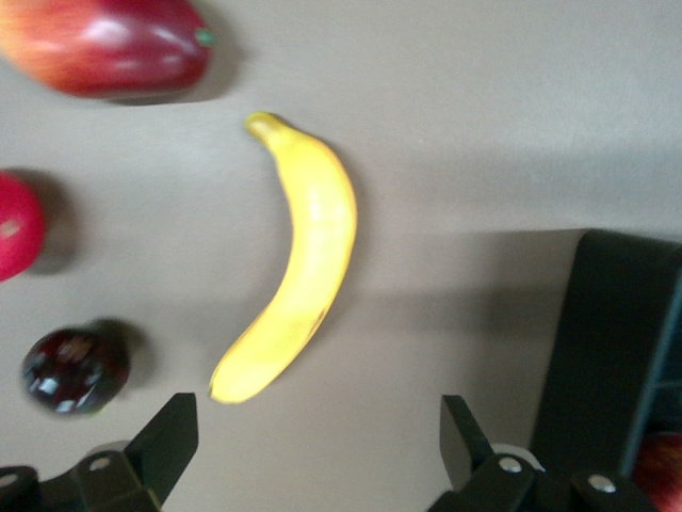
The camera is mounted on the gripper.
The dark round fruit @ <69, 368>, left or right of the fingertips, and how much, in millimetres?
Roughly 163 millimetres left for the dark round fruit @ <69, 368>.
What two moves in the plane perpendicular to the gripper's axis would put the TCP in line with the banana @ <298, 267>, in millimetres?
Aligning the claw with the banana @ <298, 267> in the gripper's frame takes 17 millimetres left and 51 millimetres up.
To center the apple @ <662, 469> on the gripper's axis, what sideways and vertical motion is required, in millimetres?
To center the apple @ <662, 469> on the tool axis, the gripper moves 201 millimetres right and 71 millimetres down.
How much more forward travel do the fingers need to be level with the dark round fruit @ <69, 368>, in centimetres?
Close to 9.2 centimetres.
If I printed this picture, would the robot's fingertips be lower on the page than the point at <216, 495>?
No.
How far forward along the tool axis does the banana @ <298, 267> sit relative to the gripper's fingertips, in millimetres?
About 84 millimetres, forward only.
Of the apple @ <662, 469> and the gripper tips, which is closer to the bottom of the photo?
The apple @ <662, 469> is nearer the bottom of the photo than the gripper tips.
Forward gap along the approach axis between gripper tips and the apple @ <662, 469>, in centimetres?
Close to 7.7 centimetres.
